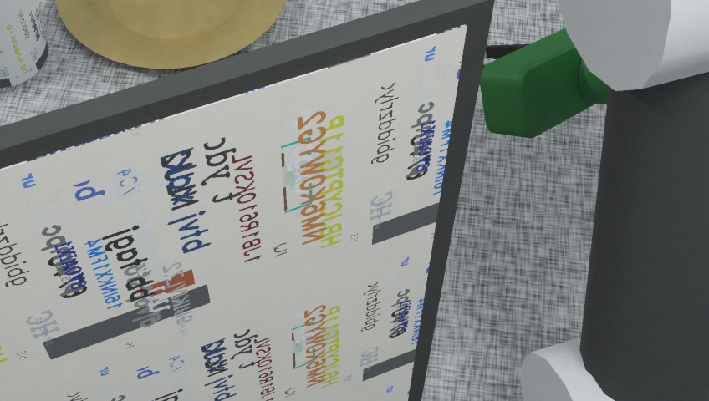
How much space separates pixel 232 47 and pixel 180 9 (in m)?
0.073

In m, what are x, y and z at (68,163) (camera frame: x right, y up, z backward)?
(-0.083, 0.011, -0.310)

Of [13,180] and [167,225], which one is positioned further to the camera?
[167,225]

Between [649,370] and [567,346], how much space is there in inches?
2.70

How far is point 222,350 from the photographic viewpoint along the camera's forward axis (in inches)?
17.42

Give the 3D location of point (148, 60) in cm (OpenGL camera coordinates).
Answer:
(-17.0, 11.6, -88.1)

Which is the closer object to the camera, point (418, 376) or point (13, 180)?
point (13, 180)

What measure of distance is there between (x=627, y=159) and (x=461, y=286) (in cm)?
34.5

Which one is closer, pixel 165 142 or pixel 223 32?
pixel 165 142

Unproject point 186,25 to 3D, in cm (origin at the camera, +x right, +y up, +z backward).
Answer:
(-14.4, 15.1, -91.9)

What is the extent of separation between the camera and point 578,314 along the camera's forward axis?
77.4 centimetres

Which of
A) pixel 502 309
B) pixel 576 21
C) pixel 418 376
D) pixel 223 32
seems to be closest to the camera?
pixel 576 21

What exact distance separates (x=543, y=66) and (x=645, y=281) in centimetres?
19.4

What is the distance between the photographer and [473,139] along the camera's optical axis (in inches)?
33.92

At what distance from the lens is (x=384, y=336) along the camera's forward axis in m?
0.498

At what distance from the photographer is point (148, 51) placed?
2.923ft

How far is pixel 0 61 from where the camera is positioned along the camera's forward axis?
0.848 meters

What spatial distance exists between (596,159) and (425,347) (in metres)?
0.376

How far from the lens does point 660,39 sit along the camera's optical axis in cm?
36.8

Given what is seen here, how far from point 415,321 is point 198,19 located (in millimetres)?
502

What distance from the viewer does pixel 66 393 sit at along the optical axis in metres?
0.417

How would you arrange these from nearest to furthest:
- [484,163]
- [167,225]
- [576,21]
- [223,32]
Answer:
[167,225], [576,21], [484,163], [223,32]

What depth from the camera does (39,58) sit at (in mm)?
878
